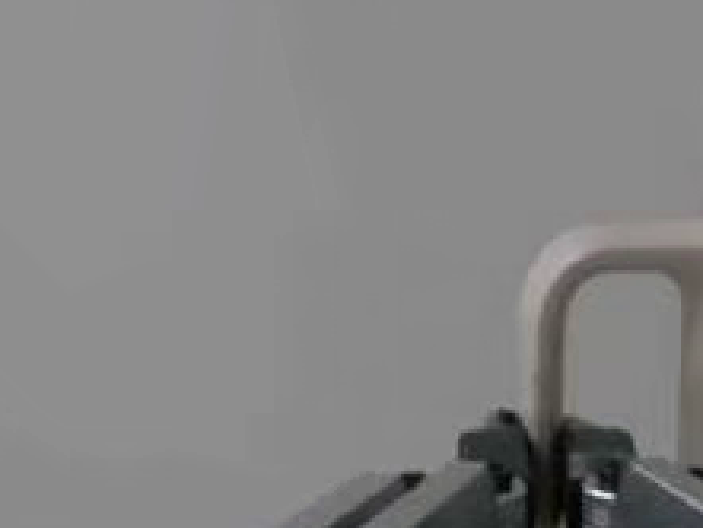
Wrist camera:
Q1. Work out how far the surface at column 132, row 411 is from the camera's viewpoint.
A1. The camera is 563 millimetres from the surface at column 132, row 411.

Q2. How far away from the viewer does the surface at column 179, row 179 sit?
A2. Depth: 545 millimetres.

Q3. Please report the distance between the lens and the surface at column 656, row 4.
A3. 497 millimetres or so.

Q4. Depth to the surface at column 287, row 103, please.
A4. About 531 millimetres.

